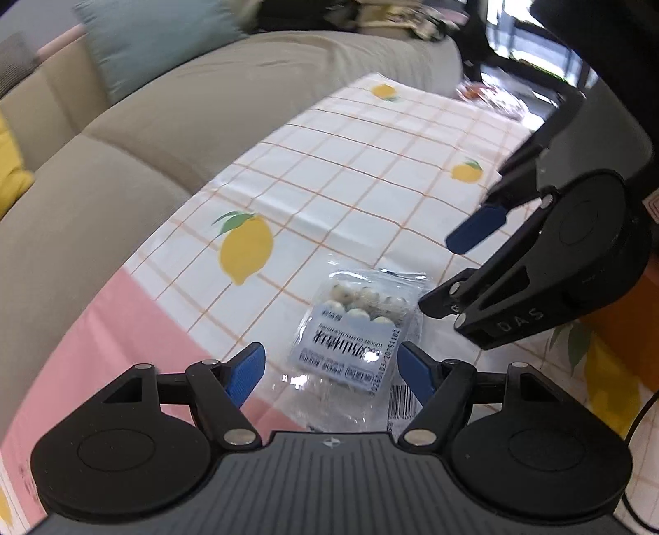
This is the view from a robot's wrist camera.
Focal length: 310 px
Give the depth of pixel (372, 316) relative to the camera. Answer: Its depth is about 0.184 m.
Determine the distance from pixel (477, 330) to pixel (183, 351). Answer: Approximately 0.195 m.
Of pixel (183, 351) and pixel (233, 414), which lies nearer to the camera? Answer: Pixel (233, 414), by the look of it.
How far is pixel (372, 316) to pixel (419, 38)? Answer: Somewhere around 0.910 m.
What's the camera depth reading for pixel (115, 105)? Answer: Roughly 0.571 m.
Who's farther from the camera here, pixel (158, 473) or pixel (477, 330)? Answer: Pixel (477, 330) is farther.
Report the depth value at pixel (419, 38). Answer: It's roughly 0.682 m from the lens.
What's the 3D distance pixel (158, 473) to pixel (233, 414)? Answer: approx 0.027 m
